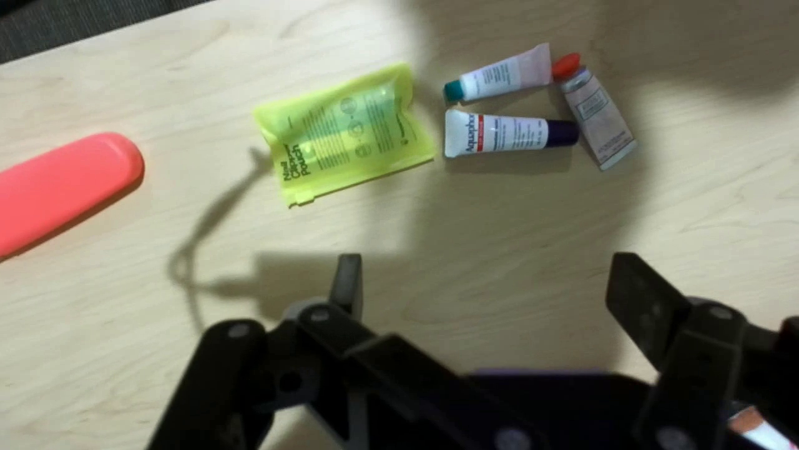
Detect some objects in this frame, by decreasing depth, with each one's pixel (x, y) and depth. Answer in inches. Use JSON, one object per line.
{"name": "tube with red cap", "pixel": [609, 137], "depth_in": 11.7}
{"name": "white tube", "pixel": [465, 133], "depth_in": 11.0}
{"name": "white tube", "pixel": [531, 68], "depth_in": 10.9}
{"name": "yellow plastic pouch", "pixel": [363, 129], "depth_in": 10.7}
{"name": "red case", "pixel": [41, 195], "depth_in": 10.1}

